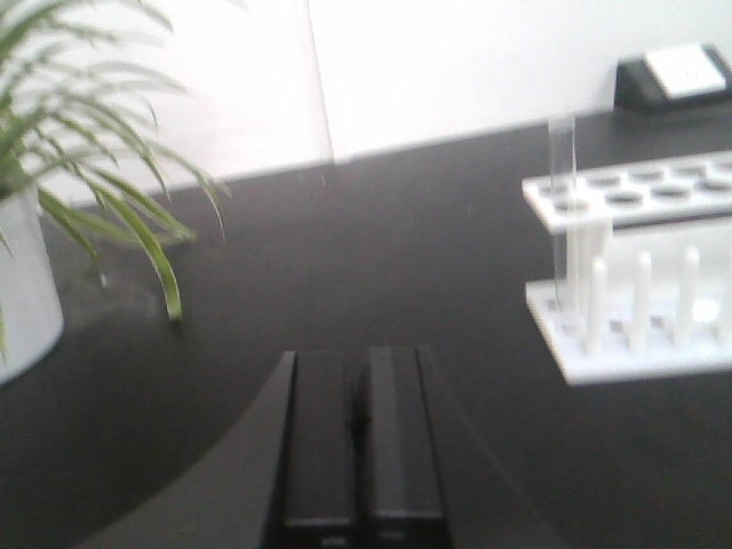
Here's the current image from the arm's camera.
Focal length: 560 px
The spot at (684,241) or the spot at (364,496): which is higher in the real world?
the spot at (364,496)
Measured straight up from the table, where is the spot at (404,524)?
about 18.1 centimeters
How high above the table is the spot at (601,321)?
about 2.0 centimeters
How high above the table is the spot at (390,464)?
about 18.1 centimeters
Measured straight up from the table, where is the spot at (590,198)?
about 8.8 centimeters
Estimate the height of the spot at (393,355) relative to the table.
about 17.8 centimeters
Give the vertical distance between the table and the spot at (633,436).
about 0.0 centimeters
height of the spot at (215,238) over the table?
about 0.0 centimeters
